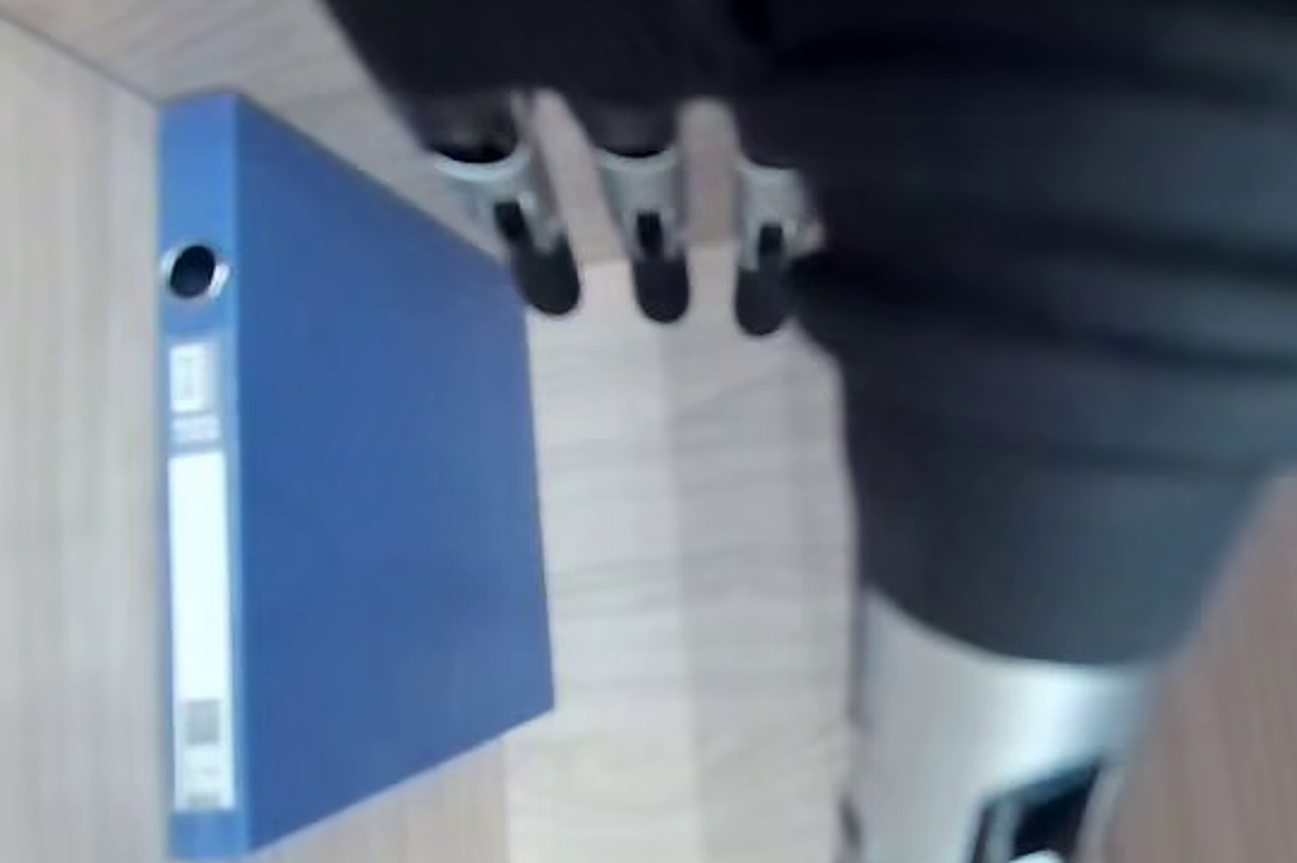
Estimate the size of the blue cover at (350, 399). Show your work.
True span ≈ 28.2 cm
Edge pixels: (345, 165), (361, 798)
Span in the image = sqrt((361 - 345)^2 + (798 - 165)^2) = 633 px
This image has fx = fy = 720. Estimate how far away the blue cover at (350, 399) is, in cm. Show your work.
Distance = focal length * true span / span in the image = 720 * 28.2 / 633 = 32.1 cm
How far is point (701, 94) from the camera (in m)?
0.065
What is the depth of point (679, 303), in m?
0.166
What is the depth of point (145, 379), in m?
0.282
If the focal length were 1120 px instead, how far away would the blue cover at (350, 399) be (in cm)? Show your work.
Distance = focal length * true span / span in the image = 1120 * 28.2 / 633 = 49.9 cm
